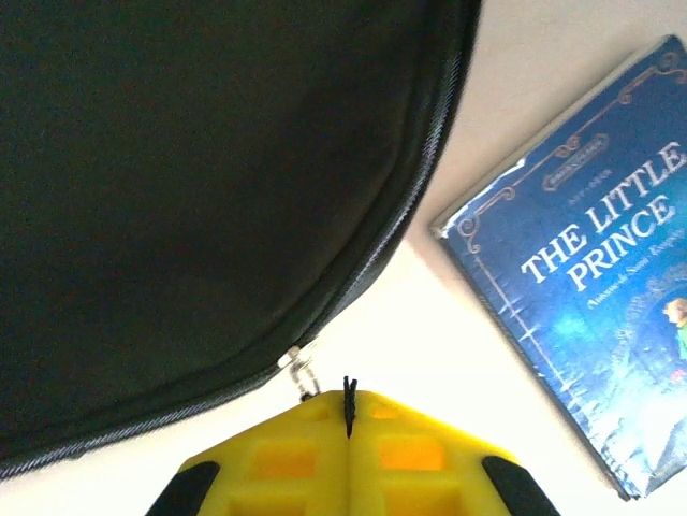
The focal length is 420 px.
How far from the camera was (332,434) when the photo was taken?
0.07 m

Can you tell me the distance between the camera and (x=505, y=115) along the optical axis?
20.2 centimetres

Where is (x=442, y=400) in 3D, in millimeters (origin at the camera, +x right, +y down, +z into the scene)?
(51, 74, 218)

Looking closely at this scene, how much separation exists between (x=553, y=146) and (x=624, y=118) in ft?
0.13

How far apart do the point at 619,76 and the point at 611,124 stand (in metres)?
0.02

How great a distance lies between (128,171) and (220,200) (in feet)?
0.12

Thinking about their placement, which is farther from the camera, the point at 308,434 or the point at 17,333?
the point at 17,333

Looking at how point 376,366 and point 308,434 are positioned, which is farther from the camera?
point 376,366

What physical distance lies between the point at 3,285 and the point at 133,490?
107 mm

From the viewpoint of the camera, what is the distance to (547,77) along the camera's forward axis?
0.20m

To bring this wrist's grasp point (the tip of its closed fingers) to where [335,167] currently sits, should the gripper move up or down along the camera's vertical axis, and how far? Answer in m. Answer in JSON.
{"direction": "up", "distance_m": 0.071}

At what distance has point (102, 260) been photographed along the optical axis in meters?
0.16

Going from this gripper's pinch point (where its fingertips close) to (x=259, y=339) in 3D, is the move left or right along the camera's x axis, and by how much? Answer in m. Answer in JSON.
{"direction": "left", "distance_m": 0.035}

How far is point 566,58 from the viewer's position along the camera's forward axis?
20.4 cm

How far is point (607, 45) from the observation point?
0.21m

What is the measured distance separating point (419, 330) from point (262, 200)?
0.10m

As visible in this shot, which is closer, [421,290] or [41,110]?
[41,110]

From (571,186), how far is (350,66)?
4.67 inches

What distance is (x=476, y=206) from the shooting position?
0.19 m

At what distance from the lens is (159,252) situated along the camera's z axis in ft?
0.53

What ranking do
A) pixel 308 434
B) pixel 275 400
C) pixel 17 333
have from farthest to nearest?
1. pixel 275 400
2. pixel 17 333
3. pixel 308 434

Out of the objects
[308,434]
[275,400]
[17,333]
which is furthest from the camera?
[275,400]

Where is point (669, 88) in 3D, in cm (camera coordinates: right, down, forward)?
(15.6, -8.1, 20.0)

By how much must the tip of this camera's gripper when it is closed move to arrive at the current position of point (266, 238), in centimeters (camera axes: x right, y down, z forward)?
(-3.2, -4.2, 7.3)

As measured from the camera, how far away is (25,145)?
0.16 metres

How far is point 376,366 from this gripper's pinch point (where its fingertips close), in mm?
116

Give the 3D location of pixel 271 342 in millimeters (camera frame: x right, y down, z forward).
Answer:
(-29, 33, 165)
